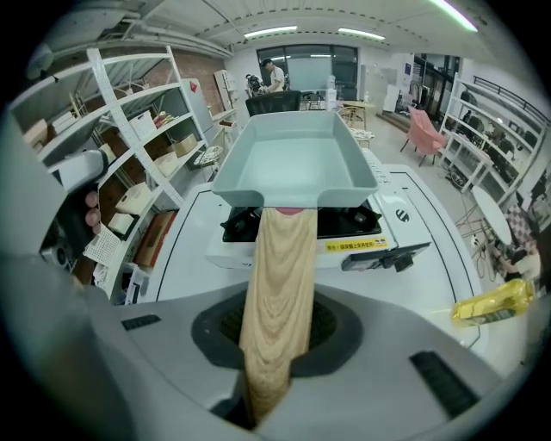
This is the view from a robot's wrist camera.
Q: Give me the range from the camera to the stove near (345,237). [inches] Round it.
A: 6 inches
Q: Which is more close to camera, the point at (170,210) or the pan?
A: The pan
